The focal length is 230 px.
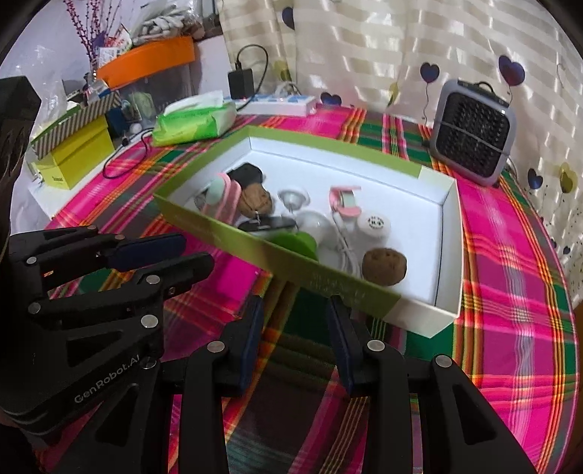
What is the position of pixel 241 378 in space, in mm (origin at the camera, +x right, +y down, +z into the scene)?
(-17, 47, 65)

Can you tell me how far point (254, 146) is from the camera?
0.273 meters

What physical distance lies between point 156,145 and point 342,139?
304 mm

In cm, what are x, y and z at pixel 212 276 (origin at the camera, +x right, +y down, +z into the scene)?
(-5.7, 2.8, 15.7)

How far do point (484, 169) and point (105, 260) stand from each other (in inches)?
15.62

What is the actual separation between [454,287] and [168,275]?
163mm

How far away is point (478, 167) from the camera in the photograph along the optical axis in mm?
222

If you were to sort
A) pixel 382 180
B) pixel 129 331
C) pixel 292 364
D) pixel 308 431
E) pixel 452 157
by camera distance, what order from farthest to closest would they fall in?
1. pixel 452 157
2. pixel 382 180
3. pixel 292 364
4. pixel 308 431
5. pixel 129 331

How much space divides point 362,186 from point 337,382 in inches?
7.09

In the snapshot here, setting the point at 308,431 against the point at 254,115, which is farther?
the point at 254,115

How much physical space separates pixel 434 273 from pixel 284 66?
48.6 cm

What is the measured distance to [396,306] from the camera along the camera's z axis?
11.2 cm

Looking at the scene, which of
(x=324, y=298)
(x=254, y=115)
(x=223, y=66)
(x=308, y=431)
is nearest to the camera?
(x=308, y=431)

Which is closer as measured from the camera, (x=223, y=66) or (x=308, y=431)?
(x=308, y=431)

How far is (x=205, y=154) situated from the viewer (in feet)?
0.707

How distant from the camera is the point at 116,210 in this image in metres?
0.220

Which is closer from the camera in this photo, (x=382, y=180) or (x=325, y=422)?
(x=325, y=422)

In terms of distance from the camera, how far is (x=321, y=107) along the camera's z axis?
424 millimetres

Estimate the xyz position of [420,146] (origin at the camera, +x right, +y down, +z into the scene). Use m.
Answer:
(0.206, -0.148, 0.309)

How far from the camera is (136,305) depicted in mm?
77

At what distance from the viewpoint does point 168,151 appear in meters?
0.311

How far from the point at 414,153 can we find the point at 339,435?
1.118 feet

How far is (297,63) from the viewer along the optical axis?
1.262ft
